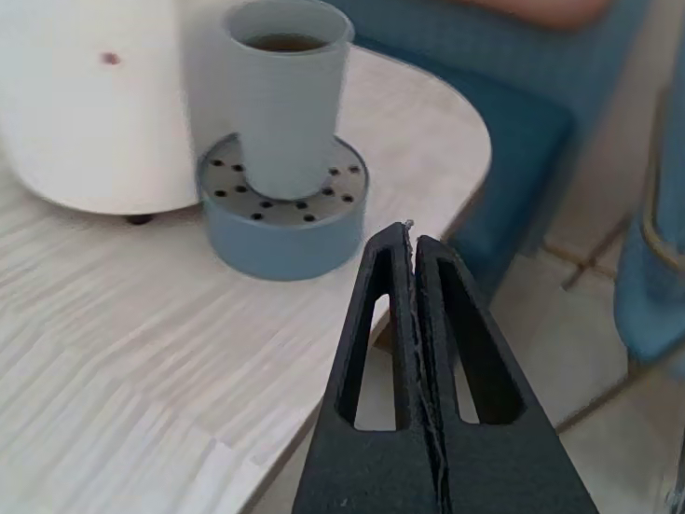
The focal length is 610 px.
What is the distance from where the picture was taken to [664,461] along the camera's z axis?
116.7 cm

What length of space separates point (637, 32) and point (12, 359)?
1227mm

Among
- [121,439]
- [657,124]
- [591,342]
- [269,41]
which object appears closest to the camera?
[121,439]

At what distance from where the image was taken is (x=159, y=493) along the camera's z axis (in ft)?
1.032

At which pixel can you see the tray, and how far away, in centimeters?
(282,231), 40.1 centimeters

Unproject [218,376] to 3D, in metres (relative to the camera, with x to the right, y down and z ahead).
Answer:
(-0.076, 0.073, 0.370)

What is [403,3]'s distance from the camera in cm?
131.1

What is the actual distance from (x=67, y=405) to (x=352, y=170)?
24.8 cm

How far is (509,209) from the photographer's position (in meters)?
1.009

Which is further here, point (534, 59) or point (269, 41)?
point (534, 59)

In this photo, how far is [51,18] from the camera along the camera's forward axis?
0.345 metres

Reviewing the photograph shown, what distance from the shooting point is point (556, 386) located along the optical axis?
51.37 inches

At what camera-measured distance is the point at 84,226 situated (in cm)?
45.6

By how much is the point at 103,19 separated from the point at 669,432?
4.202 ft

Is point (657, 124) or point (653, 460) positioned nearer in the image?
point (657, 124)

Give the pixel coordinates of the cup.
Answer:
[284,88]

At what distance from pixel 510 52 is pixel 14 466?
48.80 inches

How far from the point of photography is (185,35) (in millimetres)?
374

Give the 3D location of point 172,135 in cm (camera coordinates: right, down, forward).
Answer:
(-11.5, -8.1, 41.1)
